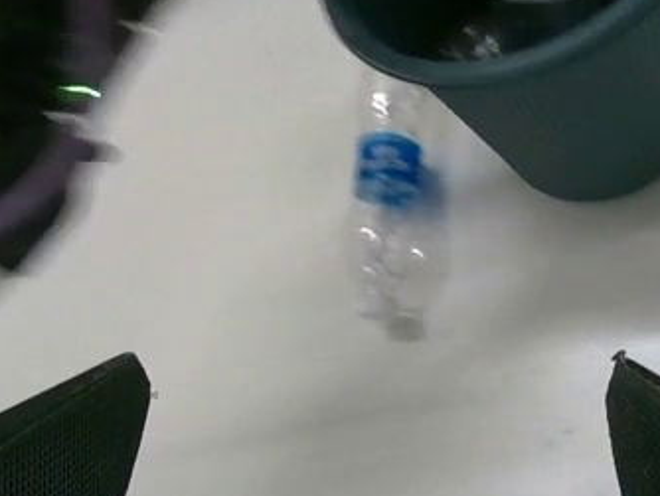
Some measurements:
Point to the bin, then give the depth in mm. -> (605, 95), 403 mm
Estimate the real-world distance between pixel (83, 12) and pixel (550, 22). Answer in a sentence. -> The 3D distance between pixel (83, 12) and pixel (550, 22) comes to 266 mm.
